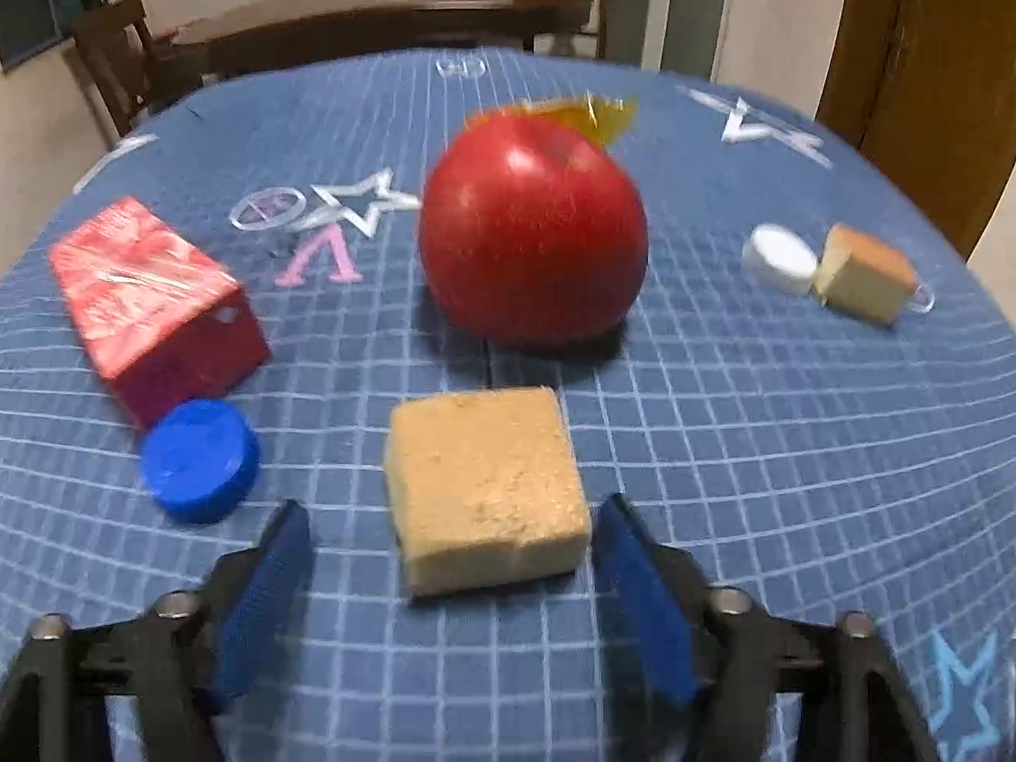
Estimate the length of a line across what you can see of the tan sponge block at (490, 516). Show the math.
Actual span ≈ 4.5 cm
Edge pixels: (470, 393), (502, 585)
Span in the image = sqrt((502 - 470)^2 + (585 - 393)^2) = 195 px
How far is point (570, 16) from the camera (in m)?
0.79
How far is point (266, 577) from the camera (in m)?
0.09
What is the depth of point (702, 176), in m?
0.24
